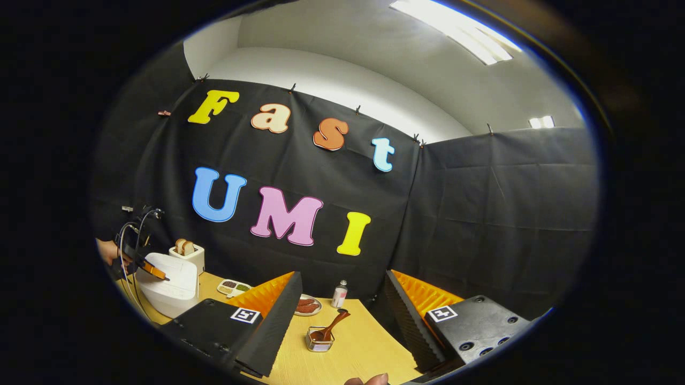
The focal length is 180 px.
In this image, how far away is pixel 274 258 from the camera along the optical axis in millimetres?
833

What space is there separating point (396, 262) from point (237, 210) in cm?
102.0

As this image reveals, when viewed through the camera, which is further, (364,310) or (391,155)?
(391,155)

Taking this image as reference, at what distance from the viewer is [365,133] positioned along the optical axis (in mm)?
1104

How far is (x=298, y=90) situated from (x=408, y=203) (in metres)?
1.240

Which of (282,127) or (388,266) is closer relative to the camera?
(282,127)

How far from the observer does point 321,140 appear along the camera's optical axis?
3.209 feet

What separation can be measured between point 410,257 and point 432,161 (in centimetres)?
77.8

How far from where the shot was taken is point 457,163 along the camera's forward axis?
3.056ft

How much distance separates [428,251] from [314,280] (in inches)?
27.62

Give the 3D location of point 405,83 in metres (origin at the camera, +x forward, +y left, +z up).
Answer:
(1.614, -0.791, 1.620)

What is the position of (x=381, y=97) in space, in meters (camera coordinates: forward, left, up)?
(1.436, -0.387, 1.140)

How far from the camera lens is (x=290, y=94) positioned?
3.010 ft

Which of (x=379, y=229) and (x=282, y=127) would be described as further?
(x=379, y=229)

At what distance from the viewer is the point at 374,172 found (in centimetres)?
108.8

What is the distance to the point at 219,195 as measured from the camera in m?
0.755

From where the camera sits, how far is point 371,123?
1138mm
